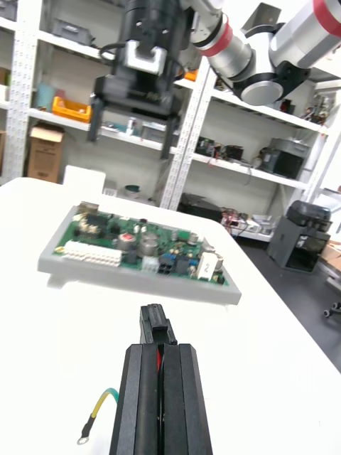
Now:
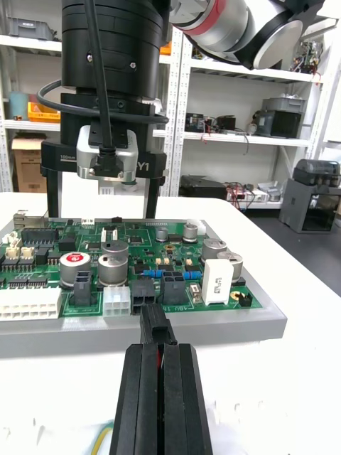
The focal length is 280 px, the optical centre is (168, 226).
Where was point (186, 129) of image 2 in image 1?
[196, 151]
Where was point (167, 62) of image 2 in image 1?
[190, 87]
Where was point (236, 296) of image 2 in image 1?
[216, 277]
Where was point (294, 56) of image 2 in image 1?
[307, 105]
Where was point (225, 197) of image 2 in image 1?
[220, 221]
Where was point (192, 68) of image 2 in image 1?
[212, 97]
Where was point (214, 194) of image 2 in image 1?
[210, 216]
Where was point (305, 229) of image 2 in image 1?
[288, 266]
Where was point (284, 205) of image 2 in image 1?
[273, 239]
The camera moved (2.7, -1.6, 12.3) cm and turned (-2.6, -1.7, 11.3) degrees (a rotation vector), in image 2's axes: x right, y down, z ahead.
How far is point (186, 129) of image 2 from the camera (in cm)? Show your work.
In image 1: (196, 151)
Lens distortion: small
Without the rotation = (196, 151) rotated by (2.6, 1.7, -11.3) degrees = (188, 132)
Disparity in y = 132 - 129 = 3 px, too small to triangulate
Depth ≈ 253.7 cm
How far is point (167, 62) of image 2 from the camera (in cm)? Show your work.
In image 1: (190, 87)
Lens distortion: small
Without the rotation = (190, 87) rotated by (2.6, 1.7, -11.3) degrees = (169, 68)
Disparity in y = 68 - 62 = 6 px, too small to triangulate
Depth ≈ 222.9 cm
